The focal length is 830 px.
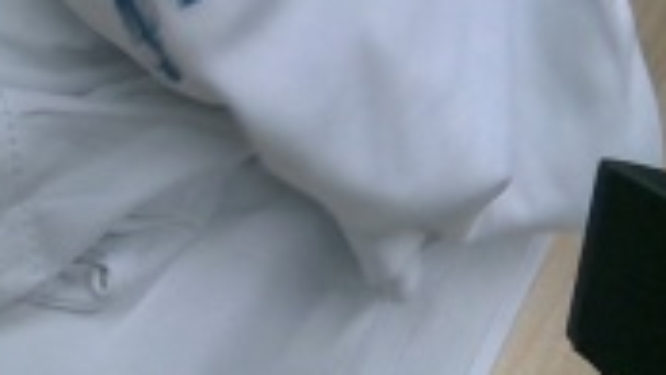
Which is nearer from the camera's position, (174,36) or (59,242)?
(174,36)

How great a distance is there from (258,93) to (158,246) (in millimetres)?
52

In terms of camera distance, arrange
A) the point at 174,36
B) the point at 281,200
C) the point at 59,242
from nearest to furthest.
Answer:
1. the point at 174,36
2. the point at 59,242
3. the point at 281,200

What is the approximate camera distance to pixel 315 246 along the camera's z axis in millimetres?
178

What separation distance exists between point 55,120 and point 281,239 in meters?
0.06

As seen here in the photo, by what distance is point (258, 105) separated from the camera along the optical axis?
128 millimetres

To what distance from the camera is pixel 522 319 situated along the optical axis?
0.618 feet

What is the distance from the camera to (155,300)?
161 mm

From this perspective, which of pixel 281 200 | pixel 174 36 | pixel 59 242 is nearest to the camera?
pixel 174 36

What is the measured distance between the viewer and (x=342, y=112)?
13.3 cm

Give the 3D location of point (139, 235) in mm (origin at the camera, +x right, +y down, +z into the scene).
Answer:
(-39, 10, 162)

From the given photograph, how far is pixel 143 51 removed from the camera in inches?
5.10

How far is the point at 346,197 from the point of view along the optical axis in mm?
139

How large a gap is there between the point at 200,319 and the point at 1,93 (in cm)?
5.8

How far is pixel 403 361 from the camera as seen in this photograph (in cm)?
17.4

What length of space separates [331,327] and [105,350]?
0.05 meters

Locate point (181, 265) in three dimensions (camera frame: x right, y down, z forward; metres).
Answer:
(-0.031, 0.016, 0.166)

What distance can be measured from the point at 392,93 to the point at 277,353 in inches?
2.35

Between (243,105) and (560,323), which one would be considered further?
(560,323)

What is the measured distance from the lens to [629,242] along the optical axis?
0.08 m

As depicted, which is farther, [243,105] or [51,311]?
[51,311]

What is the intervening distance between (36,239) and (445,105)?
7.5 cm

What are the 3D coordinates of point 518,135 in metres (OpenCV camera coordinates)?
(0.031, -0.009, 0.152)
